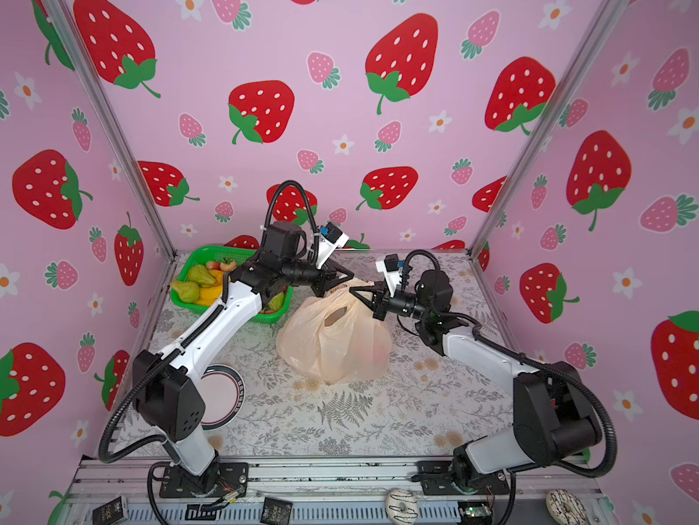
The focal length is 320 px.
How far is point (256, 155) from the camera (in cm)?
97.0
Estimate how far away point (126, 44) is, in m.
0.755
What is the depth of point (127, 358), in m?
0.987
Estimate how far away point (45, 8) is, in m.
0.677
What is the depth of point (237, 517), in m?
0.711
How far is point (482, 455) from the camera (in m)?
0.618
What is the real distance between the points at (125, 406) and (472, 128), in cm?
106.5
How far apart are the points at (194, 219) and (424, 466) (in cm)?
103.7
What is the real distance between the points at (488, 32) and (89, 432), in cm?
137.2
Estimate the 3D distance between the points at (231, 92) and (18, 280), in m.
0.658
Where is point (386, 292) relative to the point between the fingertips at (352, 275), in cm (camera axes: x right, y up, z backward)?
7.9, -3.7, 0.2
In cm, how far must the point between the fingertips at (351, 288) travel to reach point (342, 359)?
18.5
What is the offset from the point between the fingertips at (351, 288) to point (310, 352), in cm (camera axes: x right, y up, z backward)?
-10.0, -16.6, -2.4
